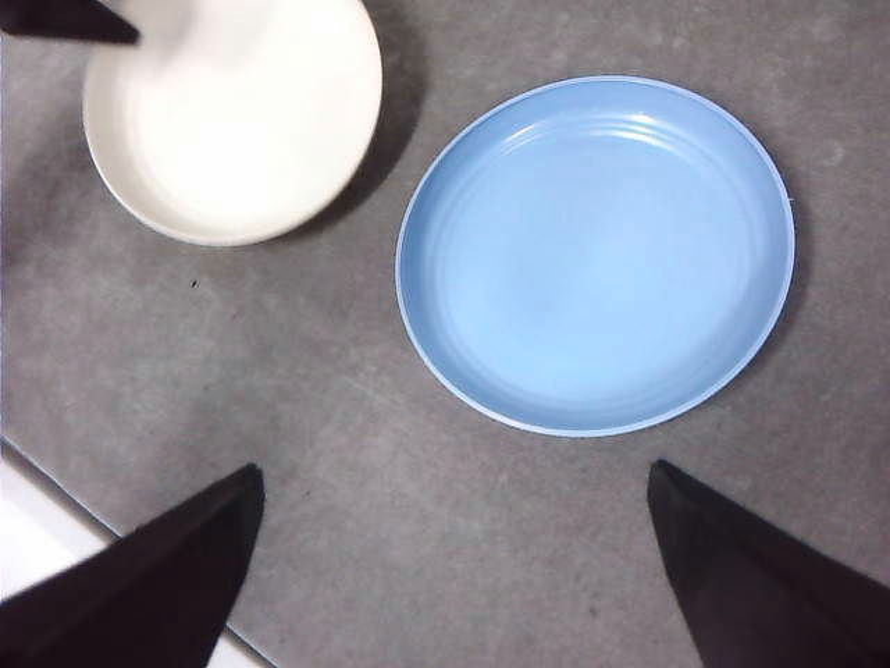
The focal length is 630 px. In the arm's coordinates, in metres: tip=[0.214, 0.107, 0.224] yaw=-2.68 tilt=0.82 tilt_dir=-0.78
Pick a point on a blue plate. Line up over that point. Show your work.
Blue plate: pixel (594, 256)
Going straight down, the gripper lands at: (593, 550)
Error right in the picture ≈ 0.014 m
Error up in the picture ≈ 0.149 m
Picture right, in the arm's axes = (cos(yaw), sin(yaw)) = (cos(-2.68), sin(-2.68)) = (-0.895, -0.445)
Picture up, in the arm's axes = (-sin(yaw), cos(yaw)) = (0.445, -0.895)
Move = error right × picture right + error up × picture up = 0.014 × (-0.895, -0.445) + 0.149 × (0.445, -0.895) = (0.054, -0.140) m
Goal = tip + move = (0.214, 0.107) + (0.054, -0.140) = (0.268, -0.033) m
Length of the move = √(0.054² + (-0.140)²) = 0.150 m
Lined up before the move (within 0.02 m)? 0.150 ≥ 0.02, so no
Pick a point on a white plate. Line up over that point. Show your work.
White plate: pixel (230, 125)
Going straight down, the gripper lands at: (593, 550)
Error right in the picture ≈ -0.215 m
Error up in the picture ≈ 0.271 m
Picture right, in the arm's axes = (cos(yaw), sin(yaw)) = (cos(-2.68), sin(-2.68)) = (-0.895, -0.445)
Picture up, in the arm's axes = (-sin(yaw), cos(yaw)) = (0.445, -0.895)
Move = error right × picture right + error up × picture up = -0.215 × (-0.895, -0.445) + 0.271 × (0.445, -0.895) = (0.313, -0.147) m
Goal = tip + move = (0.214, 0.107) + (0.313, -0.147) = (0.527, -0.040) m
Length of the move = √(0.313² + (-0.147)²) = 0.346 m
Lined up before the move (within 0.02 m)? 0.346 ≥ 0.02, so no
